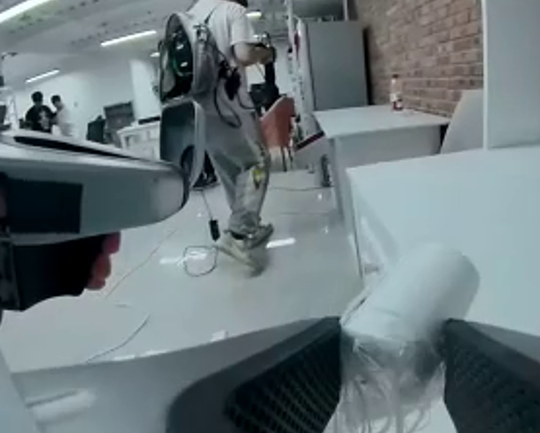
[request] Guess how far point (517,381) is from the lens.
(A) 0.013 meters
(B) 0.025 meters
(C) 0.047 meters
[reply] (C) 0.047 meters
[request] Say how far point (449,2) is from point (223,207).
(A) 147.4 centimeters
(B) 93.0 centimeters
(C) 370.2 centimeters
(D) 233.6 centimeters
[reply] (D) 233.6 centimeters
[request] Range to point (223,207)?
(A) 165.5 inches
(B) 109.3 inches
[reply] (B) 109.3 inches
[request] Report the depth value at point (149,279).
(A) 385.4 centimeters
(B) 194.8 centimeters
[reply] (B) 194.8 centimeters
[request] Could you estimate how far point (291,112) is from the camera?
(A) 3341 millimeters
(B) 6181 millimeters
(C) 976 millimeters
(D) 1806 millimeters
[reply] (A) 3341 millimeters
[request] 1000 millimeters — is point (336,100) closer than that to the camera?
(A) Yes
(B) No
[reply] (B) No
